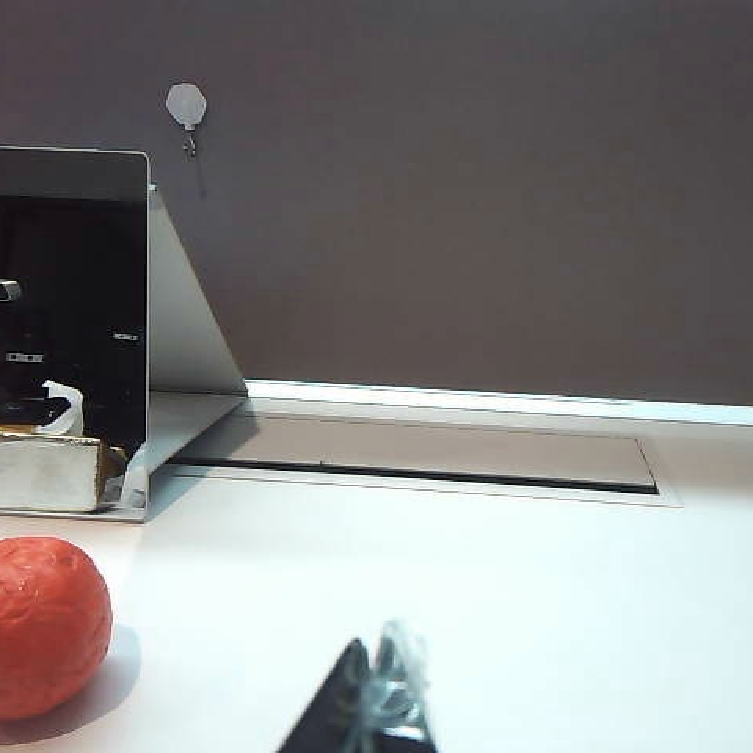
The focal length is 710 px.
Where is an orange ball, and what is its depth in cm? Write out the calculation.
Position in the image: (22, 615)
Endpoints: (21, 537), (21, 717)
Size in the image = 717 - 537 = 180 px
Real size ≈ 7.3 cm
Distance = focal length · real size / size in the image = 710 · 7.3 / 180 = 28.8 cm
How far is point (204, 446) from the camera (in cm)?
56.4
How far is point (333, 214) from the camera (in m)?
0.589
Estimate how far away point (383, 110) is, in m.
0.555
